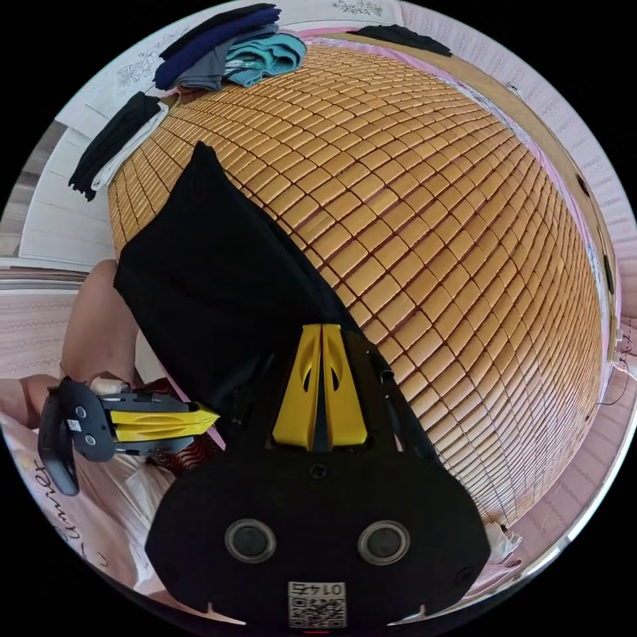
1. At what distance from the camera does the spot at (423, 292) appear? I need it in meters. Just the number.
0.171
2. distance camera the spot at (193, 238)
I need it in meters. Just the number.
0.173
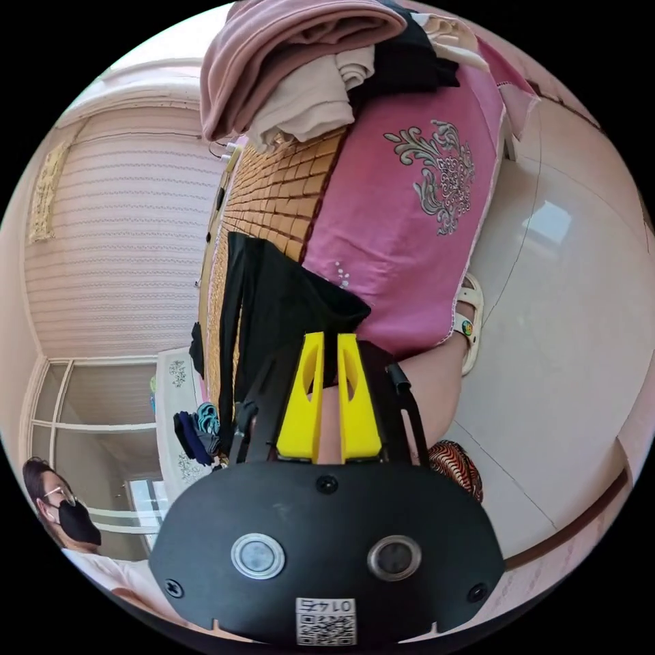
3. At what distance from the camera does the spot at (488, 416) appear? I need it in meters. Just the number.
0.426
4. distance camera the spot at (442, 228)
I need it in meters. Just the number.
0.179
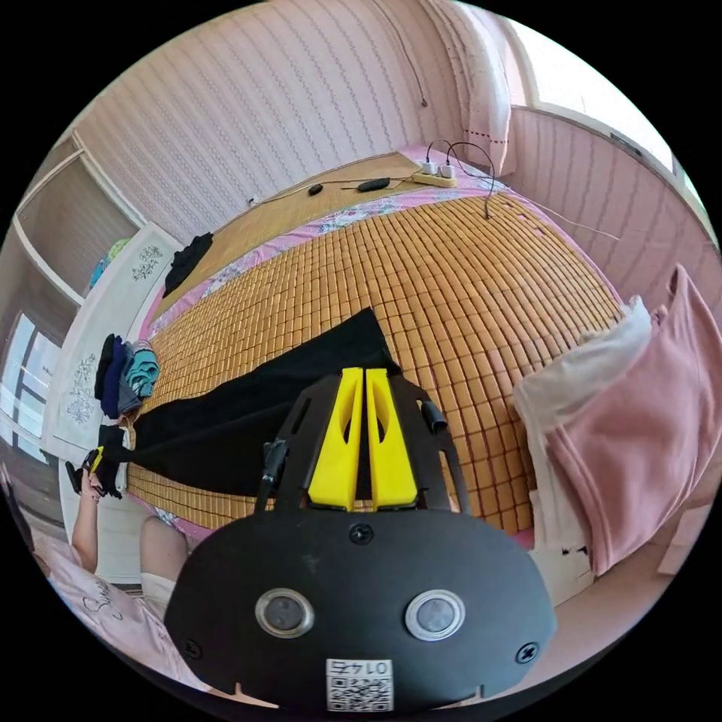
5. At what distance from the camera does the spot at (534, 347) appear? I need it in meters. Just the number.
0.291
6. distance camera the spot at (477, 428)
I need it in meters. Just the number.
0.274
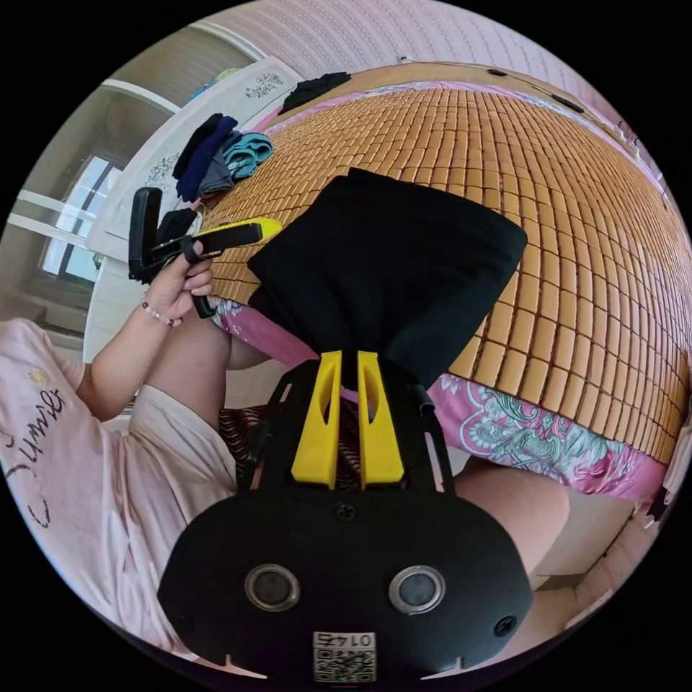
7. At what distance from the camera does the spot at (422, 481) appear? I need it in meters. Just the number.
0.055
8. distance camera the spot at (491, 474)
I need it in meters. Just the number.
0.161
